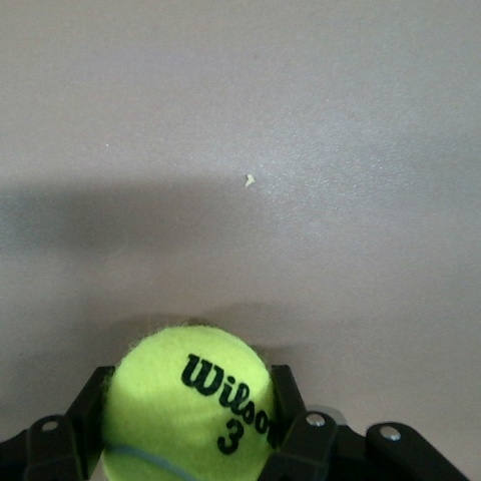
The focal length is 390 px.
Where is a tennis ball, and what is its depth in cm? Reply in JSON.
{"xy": [187, 406], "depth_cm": 11.5}
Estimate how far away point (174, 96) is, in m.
0.159
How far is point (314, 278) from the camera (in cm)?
17.0
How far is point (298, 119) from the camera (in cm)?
16.2
